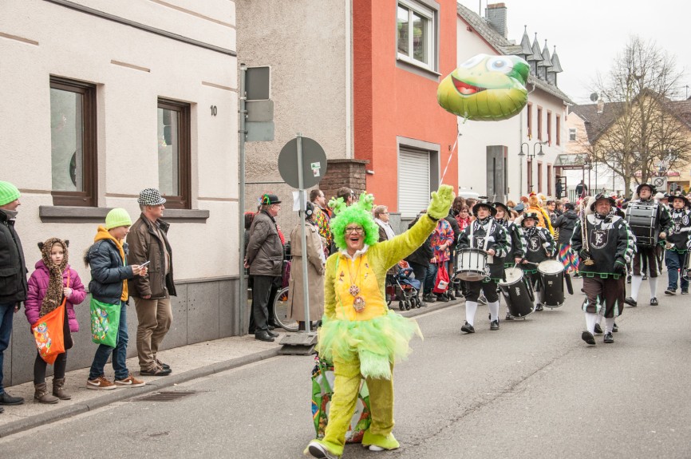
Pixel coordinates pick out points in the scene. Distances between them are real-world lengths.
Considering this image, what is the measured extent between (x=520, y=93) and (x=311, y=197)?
16.7ft

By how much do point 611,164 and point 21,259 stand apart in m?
50.4

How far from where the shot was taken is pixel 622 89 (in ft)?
160

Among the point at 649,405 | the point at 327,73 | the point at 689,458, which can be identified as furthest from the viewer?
the point at 327,73

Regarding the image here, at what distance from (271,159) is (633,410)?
1256 cm

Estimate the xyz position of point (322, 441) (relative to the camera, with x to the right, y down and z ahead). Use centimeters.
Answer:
(-15, 141, 560)

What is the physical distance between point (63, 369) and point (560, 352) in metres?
5.67

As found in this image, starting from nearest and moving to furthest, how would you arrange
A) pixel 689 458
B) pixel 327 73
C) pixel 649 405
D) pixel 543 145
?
pixel 689 458 < pixel 649 405 < pixel 327 73 < pixel 543 145

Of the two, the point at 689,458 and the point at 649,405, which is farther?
the point at 649,405

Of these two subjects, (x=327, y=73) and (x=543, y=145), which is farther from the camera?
(x=543, y=145)

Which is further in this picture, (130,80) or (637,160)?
(637,160)

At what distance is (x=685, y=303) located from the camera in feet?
48.9

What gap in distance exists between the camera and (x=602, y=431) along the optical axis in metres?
6.39

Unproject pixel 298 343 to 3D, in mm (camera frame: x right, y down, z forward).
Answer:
(-595, 1431, 10523)

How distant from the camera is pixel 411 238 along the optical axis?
593 centimetres

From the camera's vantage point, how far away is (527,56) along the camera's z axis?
5278 cm

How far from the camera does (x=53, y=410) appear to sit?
740 cm

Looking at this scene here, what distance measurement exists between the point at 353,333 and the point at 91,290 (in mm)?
3478

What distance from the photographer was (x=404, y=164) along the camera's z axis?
19688 mm

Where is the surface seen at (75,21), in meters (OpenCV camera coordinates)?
(-3.06, -2.35, 9.50)

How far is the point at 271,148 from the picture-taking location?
18.5m

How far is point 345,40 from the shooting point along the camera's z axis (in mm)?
17641

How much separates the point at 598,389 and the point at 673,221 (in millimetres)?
9233
